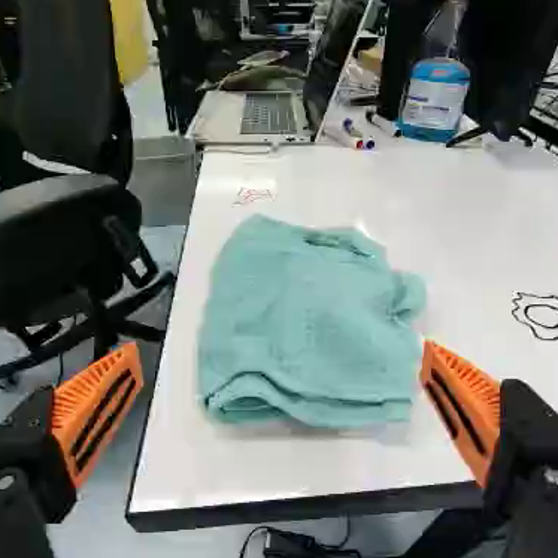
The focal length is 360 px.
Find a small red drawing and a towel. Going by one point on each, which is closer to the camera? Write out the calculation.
Small red drawing: at (254, 194), depth ≈ 47.8 cm
Towel: at (314, 327), depth ≈ 26.9 cm
Compare the depths: 26.9 < 47.8
Closer: towel
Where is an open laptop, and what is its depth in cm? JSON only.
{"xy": [251, 117], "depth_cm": 69.6}
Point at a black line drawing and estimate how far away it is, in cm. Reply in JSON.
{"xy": [548, 318], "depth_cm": 31.4}
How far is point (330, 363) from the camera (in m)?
0.250
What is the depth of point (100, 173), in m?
0.697
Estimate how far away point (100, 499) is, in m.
0.888
